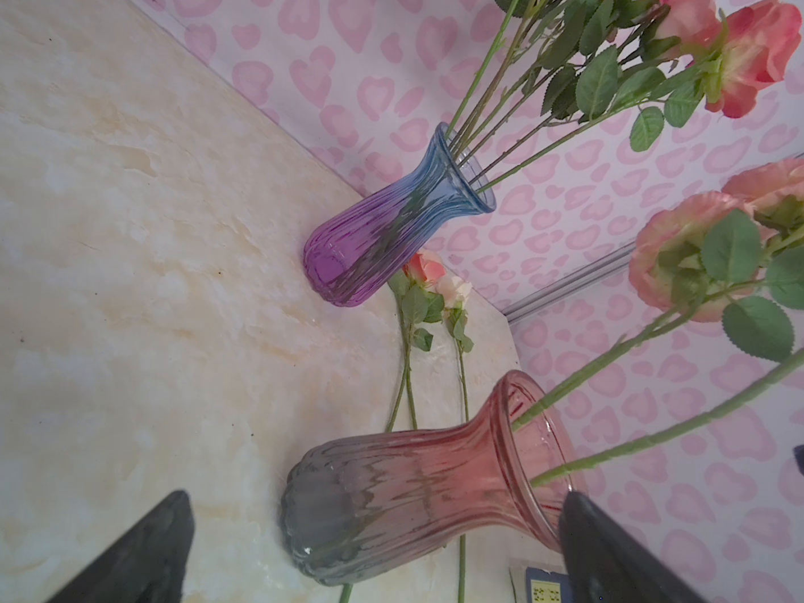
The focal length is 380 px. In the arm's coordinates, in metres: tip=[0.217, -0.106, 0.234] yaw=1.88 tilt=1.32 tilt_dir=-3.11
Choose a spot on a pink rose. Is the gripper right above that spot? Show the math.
Pink rose: pixel (696, 256)
Where the gripper would land: (66, 600)
Offset right in the image ~ 0.191 m
Offset up in the image ~ 0.153 m
Image right, in the arm's axes = (cos(yaw), sin(yaw)) = (cos(1.88), sin(1.88)) = (-0.304, 0.953)
Image up, in the arm's axes = (-sin(yaw), cos(yaw)) = (-0.953, -0.304)
Move = offset right * image right + offset up * image up = 0.191 * (-0.304, 0.953) + 0.153 * (-0.953, -0.304) = (-0.204, 0.136) m
Target = tip + move = (0.217, -0.106) + (-0.204, 0.136) = (0.013, 0.030) m
Length of the move = sqrt((-0.204)**2 + 0.136**2) = 0.245 m
Lined up (within 0.02 m)? 0.245 >= 0.02, so no
